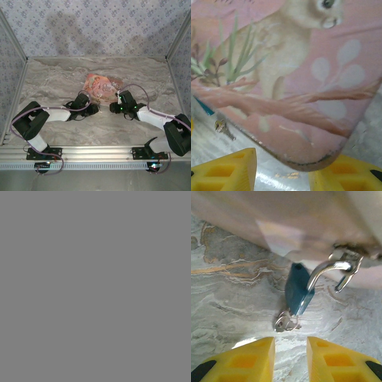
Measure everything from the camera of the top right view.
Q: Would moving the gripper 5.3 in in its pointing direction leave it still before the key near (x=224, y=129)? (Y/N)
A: N
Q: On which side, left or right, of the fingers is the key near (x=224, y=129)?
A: left
